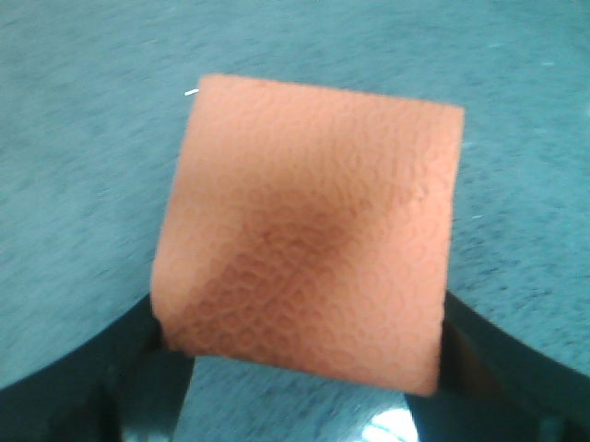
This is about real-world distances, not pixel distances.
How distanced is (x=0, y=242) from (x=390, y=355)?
20.4 cm

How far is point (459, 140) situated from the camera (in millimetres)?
95

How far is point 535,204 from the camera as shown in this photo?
0.711 feet

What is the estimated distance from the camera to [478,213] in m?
0.22

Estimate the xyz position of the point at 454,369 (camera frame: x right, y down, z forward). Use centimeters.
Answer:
(2.9, 3.1, 8.5)

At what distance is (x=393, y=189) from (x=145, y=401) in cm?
6.2

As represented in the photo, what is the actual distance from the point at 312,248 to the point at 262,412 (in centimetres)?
13.3

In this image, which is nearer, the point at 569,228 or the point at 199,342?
the point at 199,342

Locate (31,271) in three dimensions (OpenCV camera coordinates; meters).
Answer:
(-0.122, 0.033, 0.211)

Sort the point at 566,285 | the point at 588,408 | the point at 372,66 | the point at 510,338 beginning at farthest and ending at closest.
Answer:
the point at 372,66, the point at 566,285, the point at 510,338, the point at 588,408

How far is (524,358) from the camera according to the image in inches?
2.95

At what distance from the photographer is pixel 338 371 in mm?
85

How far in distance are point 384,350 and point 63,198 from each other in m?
0.19

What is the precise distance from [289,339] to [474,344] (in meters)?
0.03

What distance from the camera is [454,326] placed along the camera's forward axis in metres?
0.09

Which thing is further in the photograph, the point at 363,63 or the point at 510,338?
the point at 363,63

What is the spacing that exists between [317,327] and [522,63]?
212mm

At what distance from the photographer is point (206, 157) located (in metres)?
0.10

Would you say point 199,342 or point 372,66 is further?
point 372,66

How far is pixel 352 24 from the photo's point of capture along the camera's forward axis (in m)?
0.25

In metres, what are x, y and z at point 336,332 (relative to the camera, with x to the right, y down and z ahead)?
(0.008, 0.025, 0.087)

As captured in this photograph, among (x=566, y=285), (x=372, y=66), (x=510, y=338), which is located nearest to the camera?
(x=510, y=338)

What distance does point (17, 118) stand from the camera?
23.2cm
